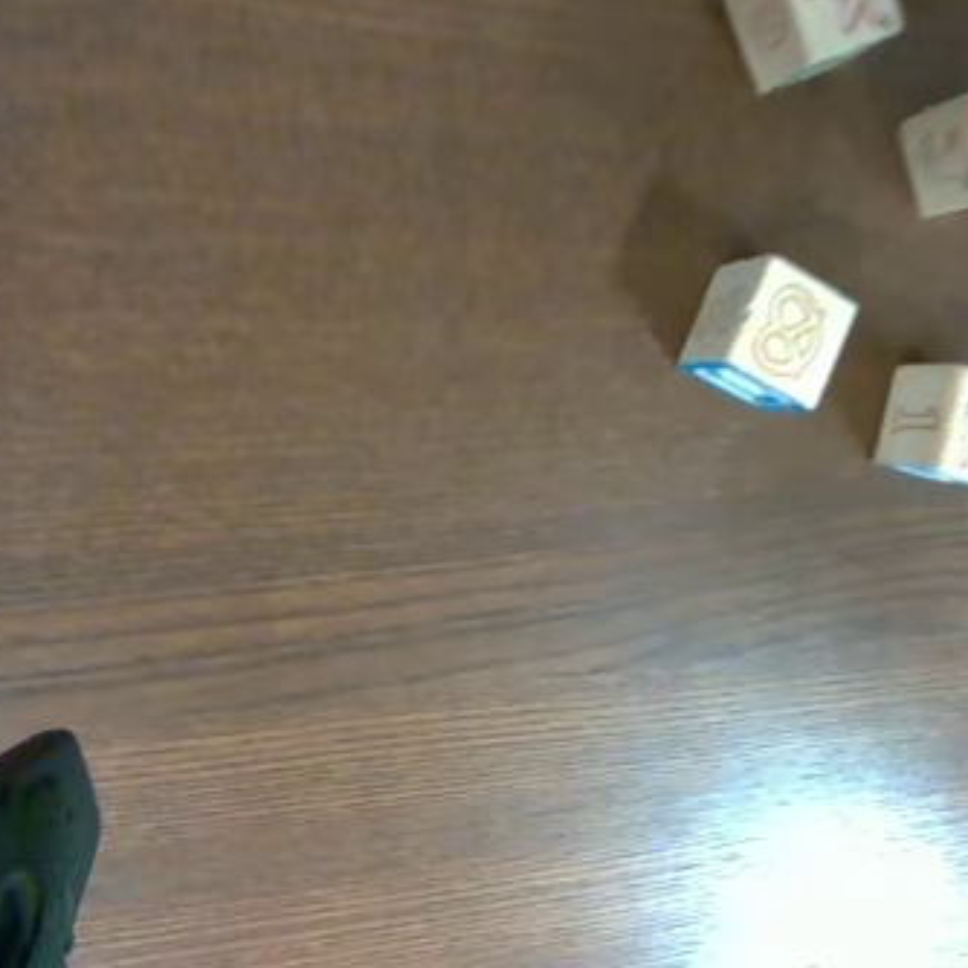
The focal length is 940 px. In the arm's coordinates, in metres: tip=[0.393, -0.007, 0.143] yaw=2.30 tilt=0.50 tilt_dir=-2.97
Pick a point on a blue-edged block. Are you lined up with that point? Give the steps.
Blue-edged block: at (723, 375)
Going straight down, the gripper lands at: (389, 555)
Error right in the picture ≈ 0.086 m
Error up in the picture ≈ 0.049 m
Picture right, in the arm's axes = (cos(yaw), sin(yaw)) = (cos(2.30), sin(2.30)) = (-0.666, 0.746)
Picture up, in the arm's axes = (-sin(yaw), cos(yaw)) = (-0.746, -0.666)
Move = error right × picture right + error up × picture up = 0.086 × (-0.666, 0.746) + 0.049 × (-0.746, -0.666) = (-0.094, 0.032) m
New position = tip + move = (0.393, -0.007) + (-0.094, 0.032) = (0.299, 0.025) m
Distance to move = √((-0.094)² + 0.032²) = 0.099 m
Lined up (within 0.02 m)? 0.099 ≥ 0.02, so no
